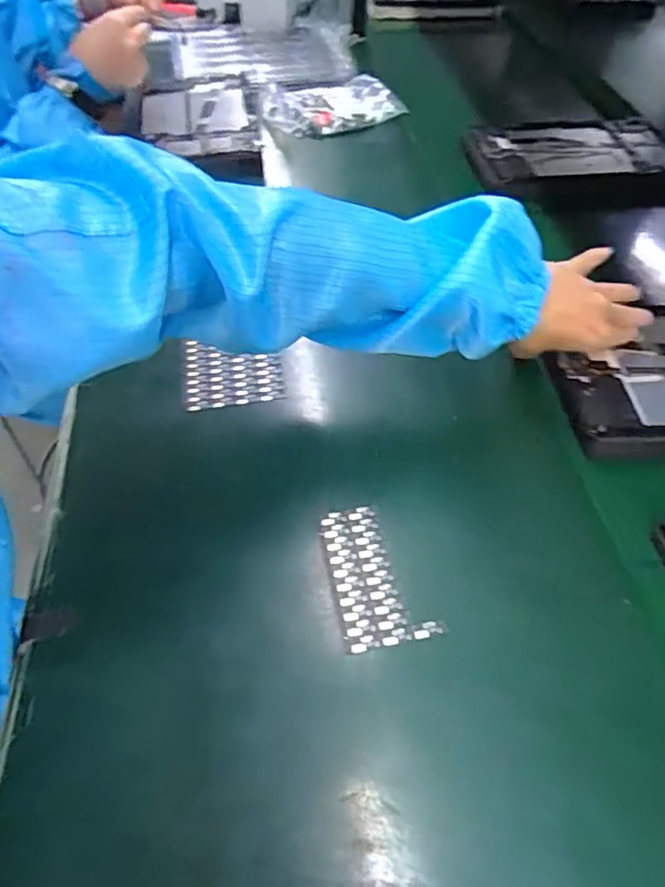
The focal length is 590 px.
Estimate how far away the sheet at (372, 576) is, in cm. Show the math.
Endpoints: (359, 507), (396, 646)
Actual span ~ 9.6 cm
Span in the image = sqrt((396 - 359)**2 + (646 - 507)**2) = 144 px
Depth = focal length * actual span / span in the image = 590 * 9.6 / 144 = 39.3 cm
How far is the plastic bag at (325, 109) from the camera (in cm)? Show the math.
Endpoints: (260, 116), (399, 99)
Actual span ~ 19.7 cm
Span in the image = sqrt((399 - 260)**2 + (116 - 99)**2) = 140 px
Depth = focal length * actual span / span in the image = 590 * 19.7 / 140 = 83.0 cm
